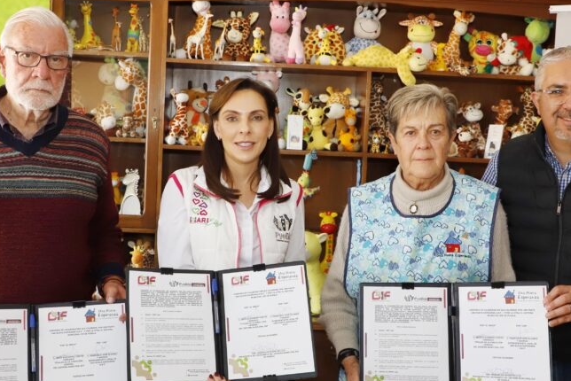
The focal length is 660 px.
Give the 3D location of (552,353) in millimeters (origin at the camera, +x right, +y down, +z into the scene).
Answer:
(671, 407, 1670)

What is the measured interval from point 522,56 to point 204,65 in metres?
1.67

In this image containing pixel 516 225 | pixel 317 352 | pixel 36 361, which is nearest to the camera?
pixel 36 361

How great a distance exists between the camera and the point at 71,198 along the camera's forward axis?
69.5 inches

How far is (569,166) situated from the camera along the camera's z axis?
185 cm

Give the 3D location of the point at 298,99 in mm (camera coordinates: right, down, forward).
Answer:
(68, -479, 3455)

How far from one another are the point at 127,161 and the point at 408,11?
5.54ft

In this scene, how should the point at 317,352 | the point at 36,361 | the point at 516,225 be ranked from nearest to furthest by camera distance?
the point at 36,361, the point at 516,225, the point at 317,352

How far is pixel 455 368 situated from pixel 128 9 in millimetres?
2447

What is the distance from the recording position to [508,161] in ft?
6.36

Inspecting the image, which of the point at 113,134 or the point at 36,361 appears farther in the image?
the point at 113,134

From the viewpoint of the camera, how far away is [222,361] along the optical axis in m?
1.60

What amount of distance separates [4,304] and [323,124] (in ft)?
7.15

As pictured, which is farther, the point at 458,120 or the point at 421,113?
the point at 458,120

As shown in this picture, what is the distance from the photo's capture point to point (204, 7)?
10.7 feet

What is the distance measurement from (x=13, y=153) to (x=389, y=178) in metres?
0.99

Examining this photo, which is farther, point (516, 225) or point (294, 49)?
point (294, 49)

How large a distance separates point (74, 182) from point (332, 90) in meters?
1.93

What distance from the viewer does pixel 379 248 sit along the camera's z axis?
173cm

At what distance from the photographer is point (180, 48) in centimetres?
345

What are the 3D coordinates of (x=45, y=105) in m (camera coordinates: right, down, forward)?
(-0.64, -0.23, 1.75)

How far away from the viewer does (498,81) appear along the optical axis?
3569mm

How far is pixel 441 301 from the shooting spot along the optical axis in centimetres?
157
